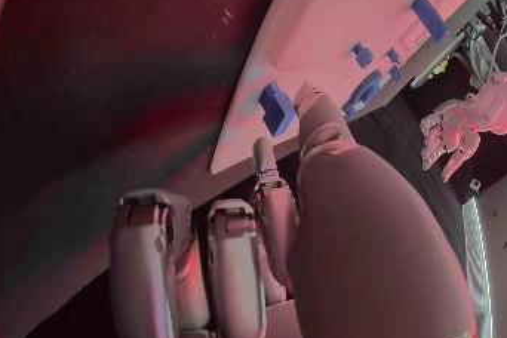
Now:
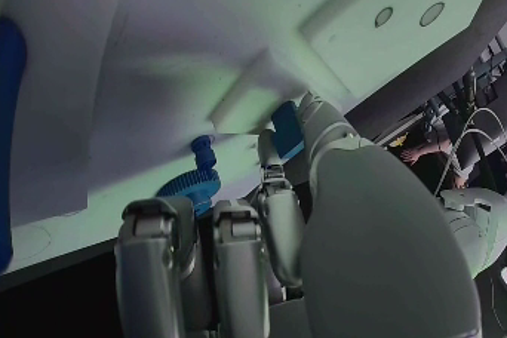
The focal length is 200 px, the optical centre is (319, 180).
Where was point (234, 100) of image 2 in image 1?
[413, 29]
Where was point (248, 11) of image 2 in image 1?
out of view
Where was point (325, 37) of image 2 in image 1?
[442, 4]
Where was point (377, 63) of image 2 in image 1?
[451, 7]
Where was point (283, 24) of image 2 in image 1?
[432, 1]
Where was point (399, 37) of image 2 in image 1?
out of view
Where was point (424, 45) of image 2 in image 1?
out of view
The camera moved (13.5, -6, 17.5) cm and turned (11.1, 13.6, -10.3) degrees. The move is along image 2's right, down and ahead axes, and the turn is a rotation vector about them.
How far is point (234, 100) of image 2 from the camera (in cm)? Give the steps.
In image 1: (413, 29)
Lens distortion: too large to triangulate
Estimated depth ≈ 9.9 cm
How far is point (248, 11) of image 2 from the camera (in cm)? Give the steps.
In image 1: out of view, so can't triangulate
Estimated depth ≈ 6.3 cm
